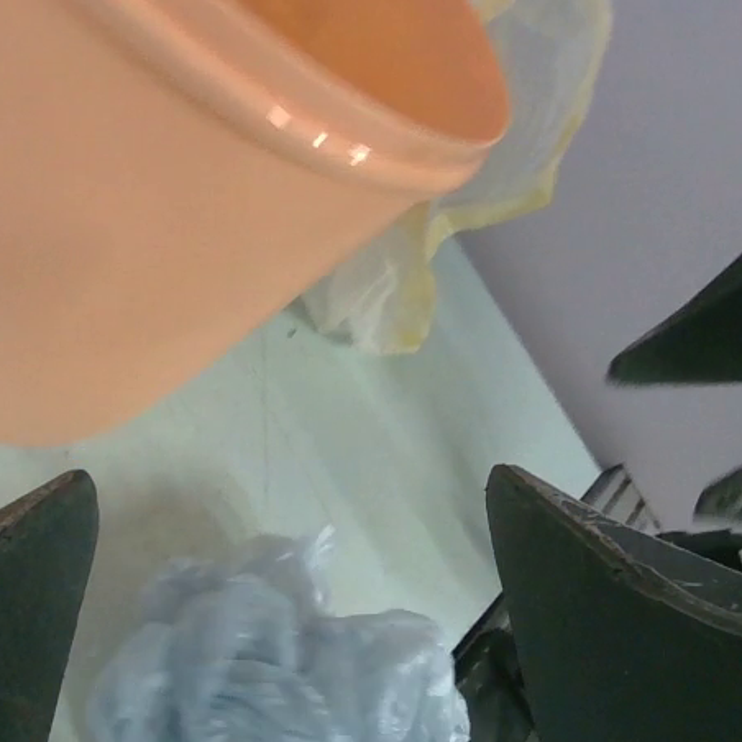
1. Relative to my fingertips, how far to the side is the trash bag @ (260,693)? Use a full sentence.
The side offset from the fingertips to the trash bag @ (260,693) works out to 1.2 cm left.
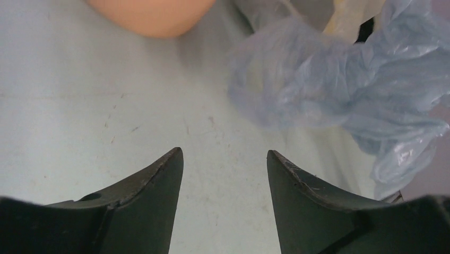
2. Relative to my fingertips, how far to the side is the trash bag @ (336,69)? Use a full sentence.
The side offset from the fingertips to the trash bag @ (336,69) works out to 13.2 cm right.
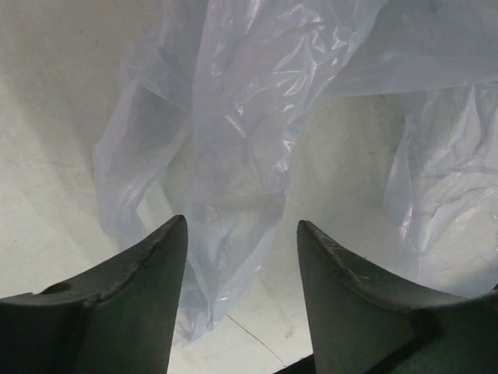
3. Relative to my fingertips, how far to the side is the trash bag @ (233,64)? Use a full sentence.
The side offset from the fingertips to the trash bag @ (233,64) works out to 0.2 cm left.
